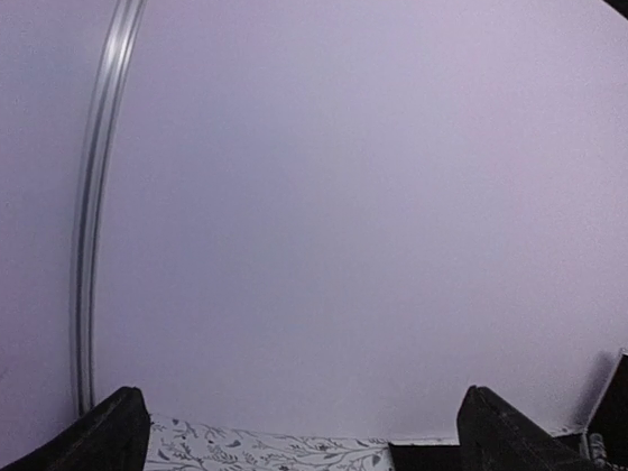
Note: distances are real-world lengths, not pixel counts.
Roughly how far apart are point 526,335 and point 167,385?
649 millimetres

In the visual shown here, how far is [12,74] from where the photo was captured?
24.2 cm

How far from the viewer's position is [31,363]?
14.60 inches

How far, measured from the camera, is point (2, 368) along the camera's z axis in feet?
0.99

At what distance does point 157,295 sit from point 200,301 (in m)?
0.07

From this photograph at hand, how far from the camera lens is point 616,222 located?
0.63 metres

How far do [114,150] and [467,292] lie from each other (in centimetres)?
58.7

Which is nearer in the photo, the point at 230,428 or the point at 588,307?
the point at 230,428

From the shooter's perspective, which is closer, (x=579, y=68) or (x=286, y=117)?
(x=286, y=117)

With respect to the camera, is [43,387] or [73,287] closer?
[43,387]

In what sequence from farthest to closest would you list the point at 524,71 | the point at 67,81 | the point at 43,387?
the point at 524,71 → the point at 43,387 → the point at 67,81

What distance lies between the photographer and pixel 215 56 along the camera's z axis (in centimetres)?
47.1

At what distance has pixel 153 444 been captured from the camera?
0.49m

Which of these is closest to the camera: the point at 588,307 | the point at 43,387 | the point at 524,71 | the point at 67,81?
the point at 67,81

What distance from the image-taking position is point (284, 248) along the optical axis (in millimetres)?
540

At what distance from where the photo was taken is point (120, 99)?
0.46 meters

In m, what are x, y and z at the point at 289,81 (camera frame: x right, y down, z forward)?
(-0.032, -0.211, 0.493)

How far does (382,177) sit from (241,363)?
0.35 meters

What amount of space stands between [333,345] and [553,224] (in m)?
0.45

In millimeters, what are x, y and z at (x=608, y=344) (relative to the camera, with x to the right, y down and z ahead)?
(693, 263, 692)

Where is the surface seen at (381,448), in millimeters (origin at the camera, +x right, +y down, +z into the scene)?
(124, 384, 612)

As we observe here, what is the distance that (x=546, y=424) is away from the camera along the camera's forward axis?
0.71 meters

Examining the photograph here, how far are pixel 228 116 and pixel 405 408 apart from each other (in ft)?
1.87
